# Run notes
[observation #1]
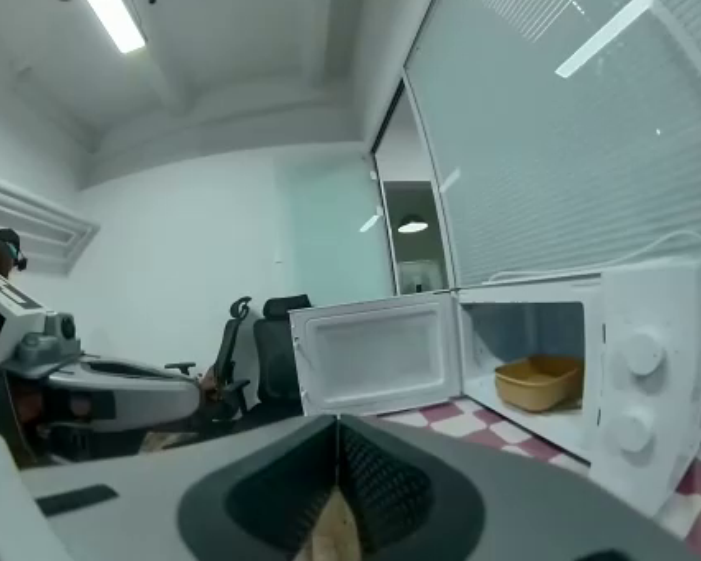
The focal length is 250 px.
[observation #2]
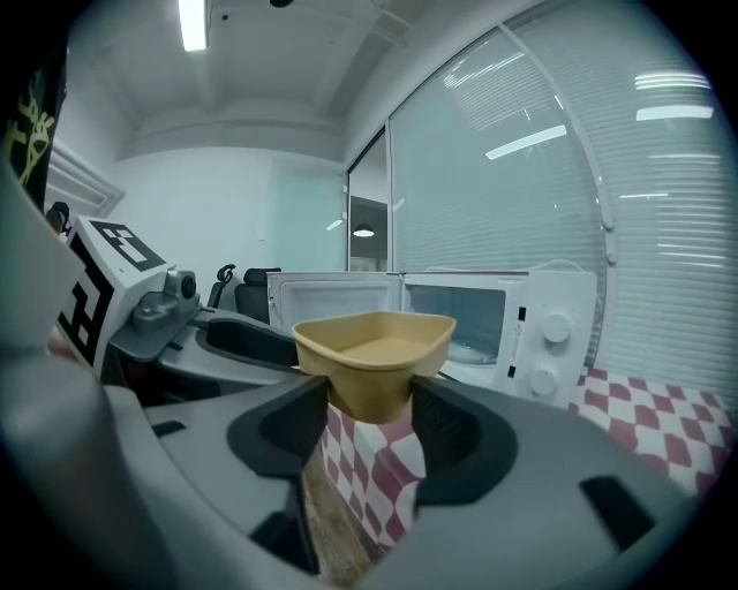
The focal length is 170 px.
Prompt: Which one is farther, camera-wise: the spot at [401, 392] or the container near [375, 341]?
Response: the container near [375, 341]

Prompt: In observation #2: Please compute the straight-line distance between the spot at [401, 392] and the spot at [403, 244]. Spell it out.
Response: one hundred six centimetres

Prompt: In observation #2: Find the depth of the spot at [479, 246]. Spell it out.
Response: sixty-four centimetres

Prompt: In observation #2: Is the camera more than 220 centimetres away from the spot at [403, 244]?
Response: no

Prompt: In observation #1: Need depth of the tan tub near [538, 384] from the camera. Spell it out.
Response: thirty centimetres

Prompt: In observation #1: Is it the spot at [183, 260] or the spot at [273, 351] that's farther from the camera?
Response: the spot at [183, 260]

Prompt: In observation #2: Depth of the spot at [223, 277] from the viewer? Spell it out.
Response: one hundred twenty-eight centimetres

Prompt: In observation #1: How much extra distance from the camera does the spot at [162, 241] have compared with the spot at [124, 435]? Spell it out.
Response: one hundred seventy centimetres

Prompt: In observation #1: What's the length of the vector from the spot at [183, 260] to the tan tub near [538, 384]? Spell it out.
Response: two hundred twenty-six centimetres

